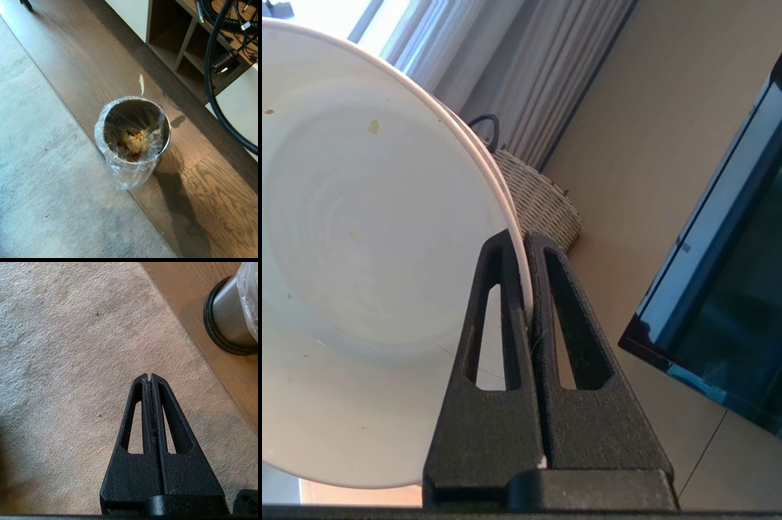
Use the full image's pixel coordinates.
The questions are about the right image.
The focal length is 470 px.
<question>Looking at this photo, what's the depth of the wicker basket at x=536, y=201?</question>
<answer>Roughly 104.7 cm from the viewpoint.</answer>
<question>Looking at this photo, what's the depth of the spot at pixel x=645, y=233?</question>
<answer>Roughly 98.3 cm from the viewpoint.</answer>
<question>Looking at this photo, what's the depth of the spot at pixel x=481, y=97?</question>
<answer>Roughly 139.4 cm from the viewpoint.</answer>
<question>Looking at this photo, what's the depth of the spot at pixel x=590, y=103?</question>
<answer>Roughly 139.5 cm from the viewpoint.</answer>
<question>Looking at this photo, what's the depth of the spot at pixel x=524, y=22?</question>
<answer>Roughly 137.7 cm from the viewpoint.</answer>
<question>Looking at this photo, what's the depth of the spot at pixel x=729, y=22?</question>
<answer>Roughly 104.9 cm from the viewpoint.</answer>
